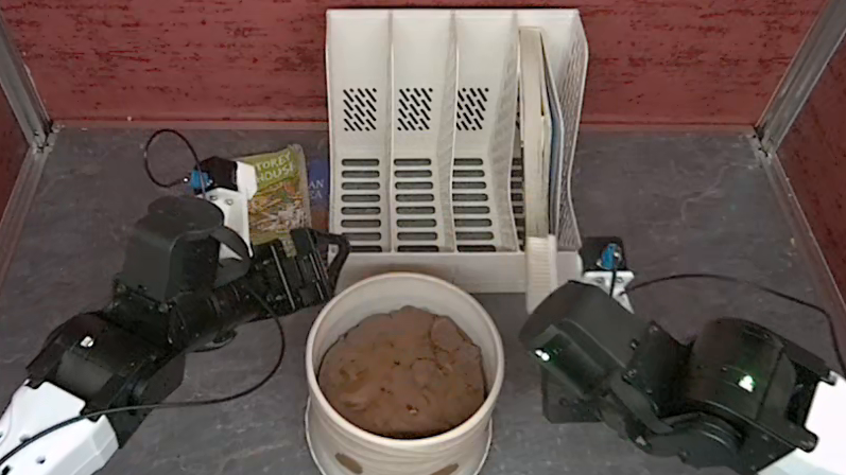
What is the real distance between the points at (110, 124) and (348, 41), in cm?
46.4
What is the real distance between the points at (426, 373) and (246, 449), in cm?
24.0
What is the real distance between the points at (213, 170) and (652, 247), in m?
0.703
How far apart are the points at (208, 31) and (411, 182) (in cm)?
37.5
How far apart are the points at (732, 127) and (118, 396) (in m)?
1.103
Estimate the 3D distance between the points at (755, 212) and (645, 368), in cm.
76.6
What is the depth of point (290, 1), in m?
1.091
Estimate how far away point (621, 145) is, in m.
1.217
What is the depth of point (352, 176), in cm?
117.2
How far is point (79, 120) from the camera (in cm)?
126.4
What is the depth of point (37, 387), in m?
0.503
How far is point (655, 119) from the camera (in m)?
1.268
